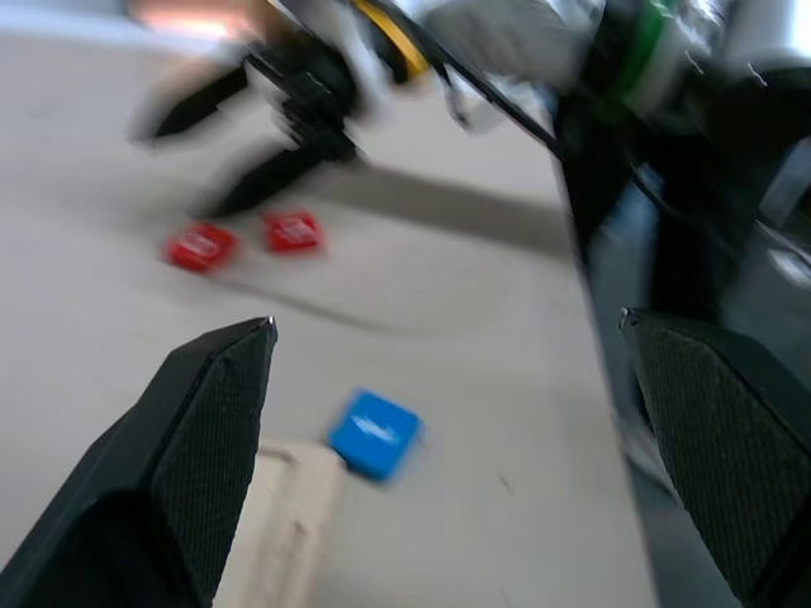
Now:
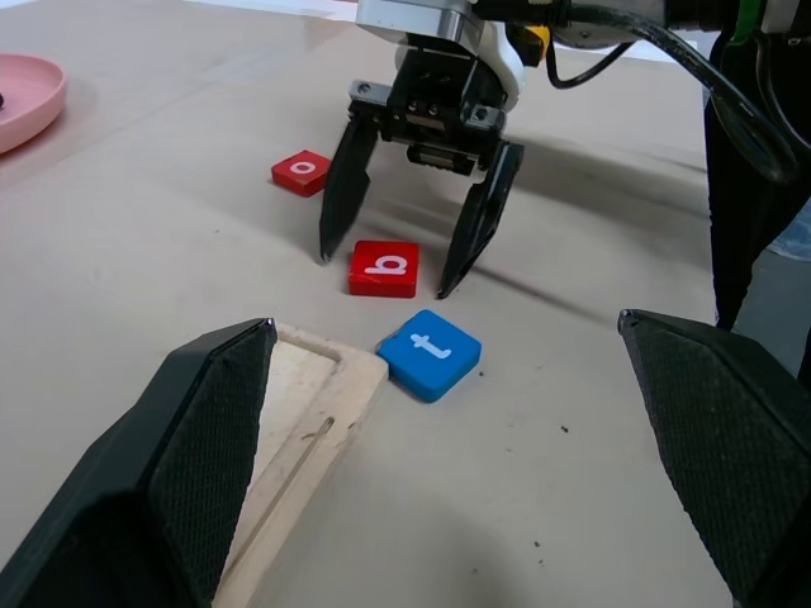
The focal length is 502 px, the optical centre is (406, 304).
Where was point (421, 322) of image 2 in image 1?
[357, 403]
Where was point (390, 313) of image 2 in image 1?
[322, 393]
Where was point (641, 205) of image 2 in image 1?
[518, 240]
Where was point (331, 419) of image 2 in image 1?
[297, 525]
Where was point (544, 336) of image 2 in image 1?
[467, 391]
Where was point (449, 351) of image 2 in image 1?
[390, 429]
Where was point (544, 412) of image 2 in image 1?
[484, 468]
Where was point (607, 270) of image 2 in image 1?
[505, 312]
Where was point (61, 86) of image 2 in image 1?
out of view
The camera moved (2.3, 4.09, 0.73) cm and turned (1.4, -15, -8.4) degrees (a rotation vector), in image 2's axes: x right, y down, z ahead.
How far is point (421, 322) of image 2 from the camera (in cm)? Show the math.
Match in image 1: (357, 403)
Lens distortion: small
Corrected for the turn = (357, 403) rotated by (-1.4, 15, 8.4) degrees = (474, 418)
Disparity in y = 418 - 322 = 96 px
Pixels from centre = 418 - 304 = 114 px
Depth = (focal length · move down - pixels from centre · move ahead) / disparity = (502 · 4.09 - 114 · 0.73) / 96 = (2053.18 - 83.22) / 96 = 1969.96 / 96 = 20.5 cm
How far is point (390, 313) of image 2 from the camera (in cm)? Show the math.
Match in image 1: (322, 393)
Lens distortion: small
Corrected for the turn = (322, 393) rotated by (-1.4, 15, 8.4) degrees = (441, 401)
Disparity in y = 401 - 313 = 88 px
Pixels from centre = 401 - 304 = 97 px
Depth = (focal length · move down - pixels from centre · move ahead) / disparity = (502 · 4.09 - 97 · 0.73) / 88 = (2053.18 - 70.81) / 88 = 1982.37 / 88 = 22.5 cm
